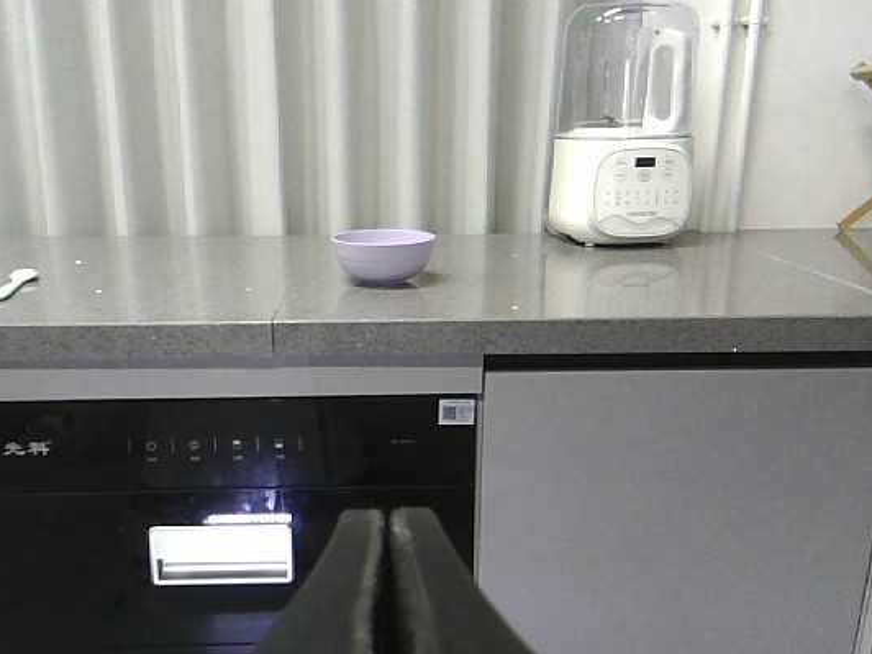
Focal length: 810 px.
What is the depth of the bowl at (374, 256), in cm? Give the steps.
Real span ≈ 11.4 cm
Opposite edges: (336, 256), (430, 256)
Span in the image = 430 - 336 = 94 px
Depth = focal length × real span / span in the image = 810 × 11.4 / 94 = 98.2 cm
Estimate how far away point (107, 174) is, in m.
1.45
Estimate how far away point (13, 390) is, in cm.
87.4
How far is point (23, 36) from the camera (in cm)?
136.6
